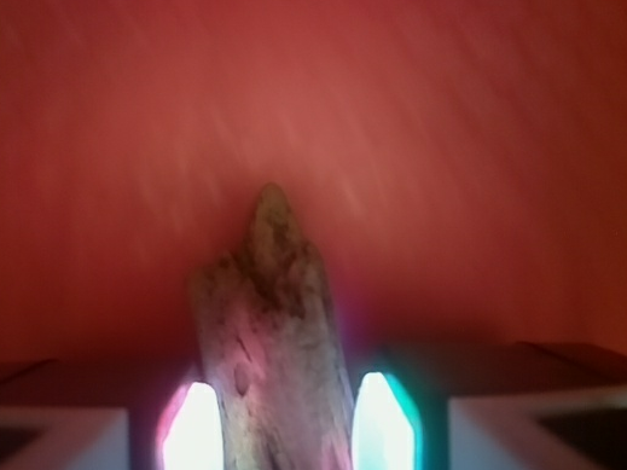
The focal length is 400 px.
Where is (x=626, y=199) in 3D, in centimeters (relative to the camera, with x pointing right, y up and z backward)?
(6.6, 0.7, -8.5)

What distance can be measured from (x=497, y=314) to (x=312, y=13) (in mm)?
69

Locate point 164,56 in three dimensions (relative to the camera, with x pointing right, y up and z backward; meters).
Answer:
(-0.027, 0.033, -0.071)

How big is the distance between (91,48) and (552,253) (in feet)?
0.323

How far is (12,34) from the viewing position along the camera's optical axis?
0.067 meters

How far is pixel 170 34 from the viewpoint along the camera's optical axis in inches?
2.79

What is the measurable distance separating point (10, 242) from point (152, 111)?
37mm

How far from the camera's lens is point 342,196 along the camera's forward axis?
3.00 inches

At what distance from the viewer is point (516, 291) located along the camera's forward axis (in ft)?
0.268

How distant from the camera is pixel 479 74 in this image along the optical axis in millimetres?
79

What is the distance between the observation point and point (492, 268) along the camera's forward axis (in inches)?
3.18

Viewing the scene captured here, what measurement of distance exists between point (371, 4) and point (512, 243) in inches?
2.13

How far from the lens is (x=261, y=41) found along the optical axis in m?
0.073

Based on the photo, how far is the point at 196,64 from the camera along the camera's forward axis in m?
0.072

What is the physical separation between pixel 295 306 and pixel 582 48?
79 mm

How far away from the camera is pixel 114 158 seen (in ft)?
0.230

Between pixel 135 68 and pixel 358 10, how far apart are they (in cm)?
4.4

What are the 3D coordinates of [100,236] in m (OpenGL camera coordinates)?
(-0.039, 0.000, -0.070)
